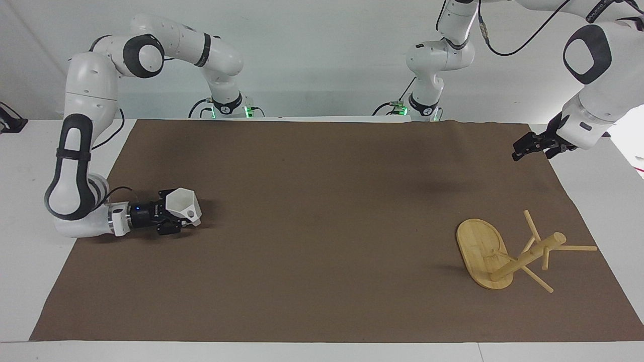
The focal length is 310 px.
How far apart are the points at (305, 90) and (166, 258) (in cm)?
129.7
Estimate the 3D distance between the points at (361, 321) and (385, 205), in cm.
36.9
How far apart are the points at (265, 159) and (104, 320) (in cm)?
65.5
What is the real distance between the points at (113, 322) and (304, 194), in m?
0.63
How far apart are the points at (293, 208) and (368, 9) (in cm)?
108.6
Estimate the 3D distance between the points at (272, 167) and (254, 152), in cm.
10.1
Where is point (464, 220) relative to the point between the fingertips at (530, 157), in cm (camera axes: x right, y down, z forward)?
-8.2, 18.5, 18.8
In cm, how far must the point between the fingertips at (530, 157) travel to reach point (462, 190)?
28.6
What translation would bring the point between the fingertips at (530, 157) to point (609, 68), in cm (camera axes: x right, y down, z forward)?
-3.4, -13.6, -25.4
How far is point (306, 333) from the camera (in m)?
0.79
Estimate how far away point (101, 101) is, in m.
0.78
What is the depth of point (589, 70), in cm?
56.2
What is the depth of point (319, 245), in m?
0.93
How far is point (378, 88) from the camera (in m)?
1.88
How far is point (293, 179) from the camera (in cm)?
107.7
